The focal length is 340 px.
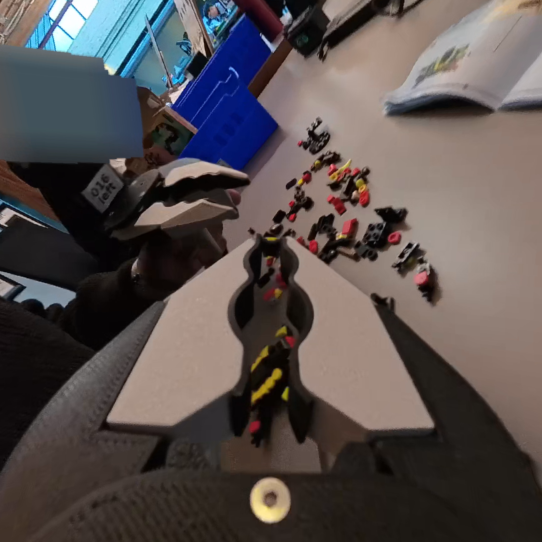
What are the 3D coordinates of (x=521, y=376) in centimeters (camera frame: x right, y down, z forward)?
(10.7, 4.5, 14.4)

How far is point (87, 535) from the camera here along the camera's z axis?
0.153 feet

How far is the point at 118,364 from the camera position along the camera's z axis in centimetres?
7.6

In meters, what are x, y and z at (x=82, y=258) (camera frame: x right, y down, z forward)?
(-0.761, -0.056, 1.352)

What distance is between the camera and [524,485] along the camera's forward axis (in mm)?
56

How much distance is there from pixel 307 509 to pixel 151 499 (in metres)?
0.023

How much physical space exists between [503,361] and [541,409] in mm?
23

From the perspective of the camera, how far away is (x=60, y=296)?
2.870 metres

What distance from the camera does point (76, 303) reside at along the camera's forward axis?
443 mm

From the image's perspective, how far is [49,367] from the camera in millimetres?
300

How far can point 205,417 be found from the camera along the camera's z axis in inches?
2.63

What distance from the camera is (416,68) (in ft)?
1.044

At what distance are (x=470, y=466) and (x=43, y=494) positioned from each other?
7.1 centimetres

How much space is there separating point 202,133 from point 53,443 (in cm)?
57.4

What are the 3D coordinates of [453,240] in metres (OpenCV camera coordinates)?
(0.111, -0.019, 0.203)

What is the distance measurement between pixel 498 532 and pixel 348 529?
0.023 meters

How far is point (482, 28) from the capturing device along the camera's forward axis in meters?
0.254

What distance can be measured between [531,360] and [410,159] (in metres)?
0.182
